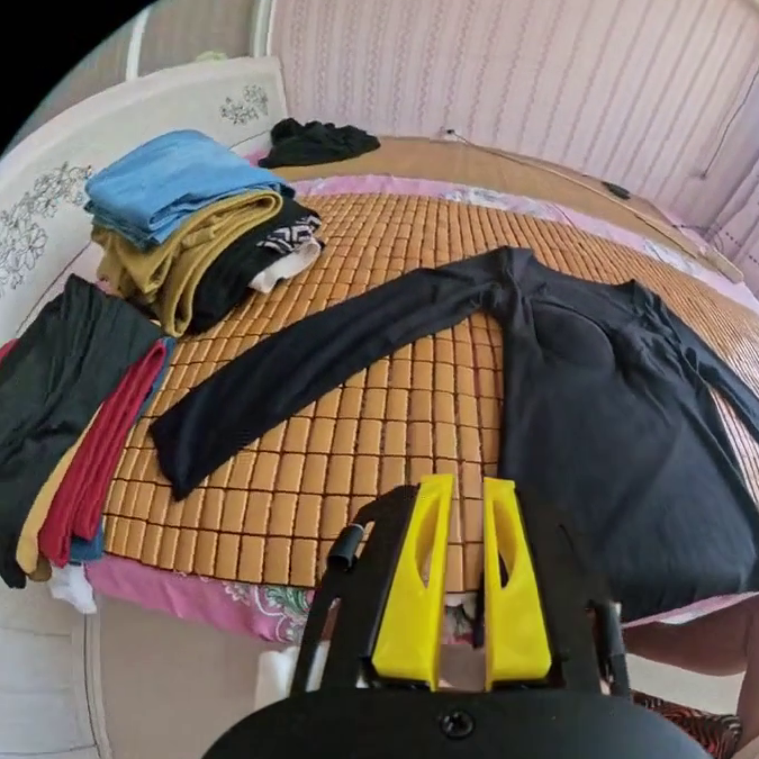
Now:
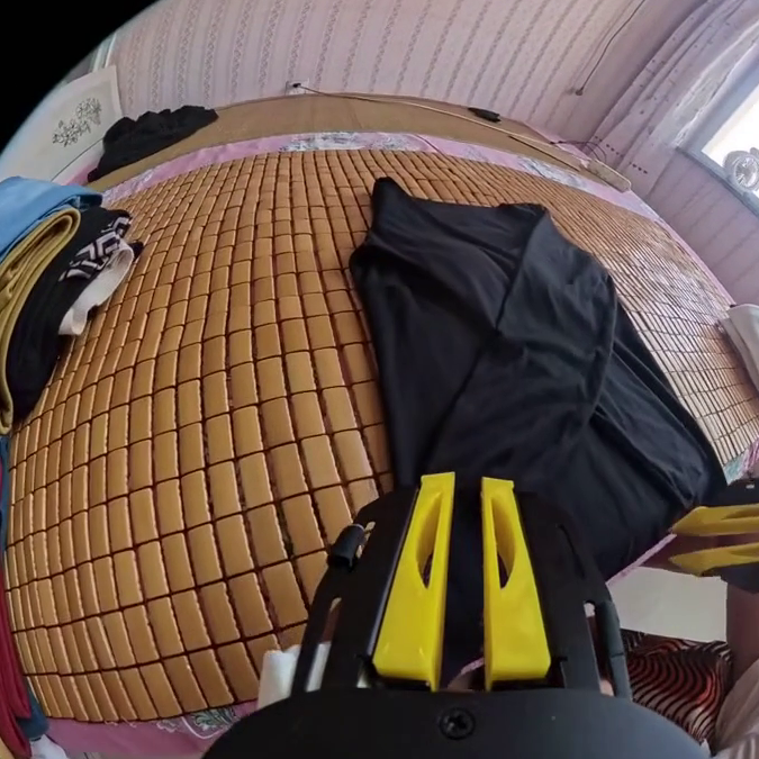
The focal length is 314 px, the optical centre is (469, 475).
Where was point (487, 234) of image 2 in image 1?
[603, 308]
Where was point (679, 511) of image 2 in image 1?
[723, 577]
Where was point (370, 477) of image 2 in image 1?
[475, 468]
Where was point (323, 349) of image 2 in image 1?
[461, 369]
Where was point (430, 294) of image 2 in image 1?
[549, 348]
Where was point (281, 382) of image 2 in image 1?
[425, 383]
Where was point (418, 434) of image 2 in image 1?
[518, 448]
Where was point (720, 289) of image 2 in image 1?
out of view
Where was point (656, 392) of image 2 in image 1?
[721, 469]
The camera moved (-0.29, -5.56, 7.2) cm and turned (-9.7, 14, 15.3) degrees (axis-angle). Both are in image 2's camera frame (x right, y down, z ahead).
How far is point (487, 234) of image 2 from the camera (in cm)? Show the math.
In image 1: (603, 308)
Lens distortion: too large to triangulate
Depth ≈ 43.2 cm
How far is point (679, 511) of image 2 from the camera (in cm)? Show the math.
In image 1: (723, 577)
Lens distortion: too large to triangulate
Depth ≈ 34.7 cm
